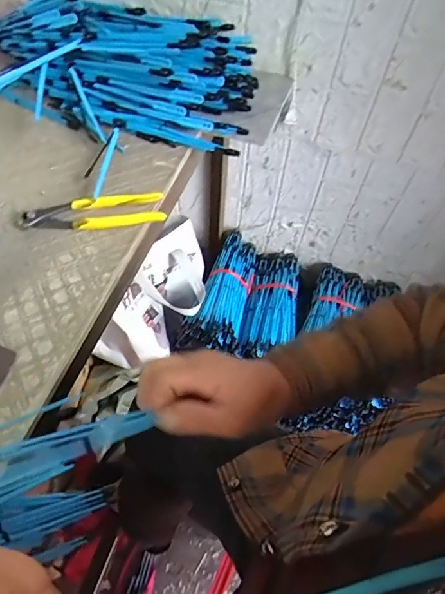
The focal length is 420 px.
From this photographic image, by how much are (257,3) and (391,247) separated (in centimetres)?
54.5

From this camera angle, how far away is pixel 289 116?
0.733 meters

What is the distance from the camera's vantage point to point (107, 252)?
18.68 inches

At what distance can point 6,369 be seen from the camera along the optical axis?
1.277 feet

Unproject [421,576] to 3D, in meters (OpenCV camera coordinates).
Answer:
(0.095, 0.134, 0.200)

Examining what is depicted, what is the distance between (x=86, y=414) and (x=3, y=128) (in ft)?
2.068

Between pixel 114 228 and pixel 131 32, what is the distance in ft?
0.985

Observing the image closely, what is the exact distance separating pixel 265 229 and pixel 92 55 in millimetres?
525

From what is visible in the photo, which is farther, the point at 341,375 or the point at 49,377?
the point at 49,377

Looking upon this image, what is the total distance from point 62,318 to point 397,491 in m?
0.338

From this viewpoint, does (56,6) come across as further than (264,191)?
No

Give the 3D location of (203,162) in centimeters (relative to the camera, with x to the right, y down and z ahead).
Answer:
(-4.1, -28.7, 89.3)

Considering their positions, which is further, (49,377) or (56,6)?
(56,6)

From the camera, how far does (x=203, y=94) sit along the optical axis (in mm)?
578

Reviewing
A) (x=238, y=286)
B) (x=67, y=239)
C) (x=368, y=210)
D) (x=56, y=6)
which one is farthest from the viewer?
(x=238, y=286)

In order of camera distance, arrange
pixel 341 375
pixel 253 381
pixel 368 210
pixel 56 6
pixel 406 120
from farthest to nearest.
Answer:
pixel 368 210 → pixel 406 120 → pixel 56 6 → pixel 341 375 → pixel 253 381

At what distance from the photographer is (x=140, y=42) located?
57.6 cm

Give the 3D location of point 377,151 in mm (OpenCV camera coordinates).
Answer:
(276, -258, 741)

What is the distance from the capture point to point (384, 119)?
0.700 meters

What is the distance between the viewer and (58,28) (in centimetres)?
60.5

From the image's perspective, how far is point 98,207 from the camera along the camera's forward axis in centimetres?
50.5

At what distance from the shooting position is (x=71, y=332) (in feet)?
1.364

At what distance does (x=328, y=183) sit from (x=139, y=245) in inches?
19.93
